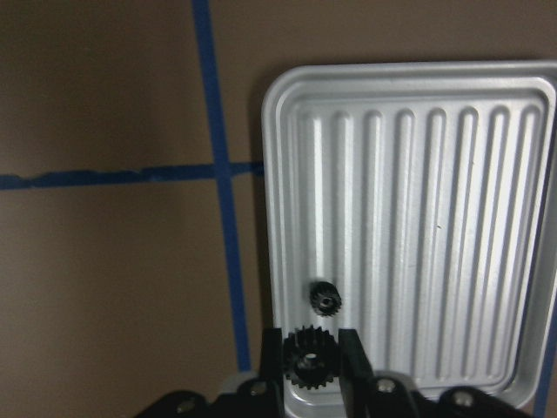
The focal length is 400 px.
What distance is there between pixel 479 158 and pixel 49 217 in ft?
0.934

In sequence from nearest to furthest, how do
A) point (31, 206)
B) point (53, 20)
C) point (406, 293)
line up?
point (53, 20) → point (31, 206) → point (406, 293)

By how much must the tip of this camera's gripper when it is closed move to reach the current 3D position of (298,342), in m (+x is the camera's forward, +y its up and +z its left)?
(0.000, 0.006, 0.005)

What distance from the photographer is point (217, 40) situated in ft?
0.774

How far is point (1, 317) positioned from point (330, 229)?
24.2cm

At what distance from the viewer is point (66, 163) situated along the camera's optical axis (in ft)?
0.834

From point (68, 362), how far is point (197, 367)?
3.79 inches

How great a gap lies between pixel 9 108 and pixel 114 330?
16.3 cm

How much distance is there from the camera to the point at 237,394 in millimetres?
112

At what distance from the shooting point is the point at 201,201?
0.869 feet

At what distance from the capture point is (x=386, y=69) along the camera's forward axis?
236 mm

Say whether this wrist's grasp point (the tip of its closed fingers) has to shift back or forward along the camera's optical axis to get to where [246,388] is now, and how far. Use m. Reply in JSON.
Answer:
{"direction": "back", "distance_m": 0.047}

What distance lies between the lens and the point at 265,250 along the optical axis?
277mm

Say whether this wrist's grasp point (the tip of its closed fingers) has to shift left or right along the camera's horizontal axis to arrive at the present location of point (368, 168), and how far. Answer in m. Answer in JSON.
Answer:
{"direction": "right", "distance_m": 0.044}

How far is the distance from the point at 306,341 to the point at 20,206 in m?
0.215

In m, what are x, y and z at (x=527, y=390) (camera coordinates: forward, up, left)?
(0.313, -0.144, -0.191)

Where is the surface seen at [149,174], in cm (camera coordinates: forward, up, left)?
(25.8, 2.0, 8.6)

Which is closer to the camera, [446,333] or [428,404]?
[428,404]

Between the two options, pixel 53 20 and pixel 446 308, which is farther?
pixel 446 308

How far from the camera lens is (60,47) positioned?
23.4 centimetres

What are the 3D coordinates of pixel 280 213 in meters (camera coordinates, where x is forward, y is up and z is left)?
(0.267, -0.005, 0.002)

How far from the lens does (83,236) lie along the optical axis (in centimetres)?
26.9

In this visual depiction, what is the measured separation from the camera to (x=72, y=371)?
0.301 metres

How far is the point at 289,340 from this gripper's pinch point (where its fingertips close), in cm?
1.1

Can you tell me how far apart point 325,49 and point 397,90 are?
50 millimetres

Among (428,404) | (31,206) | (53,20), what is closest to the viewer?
(428,404)
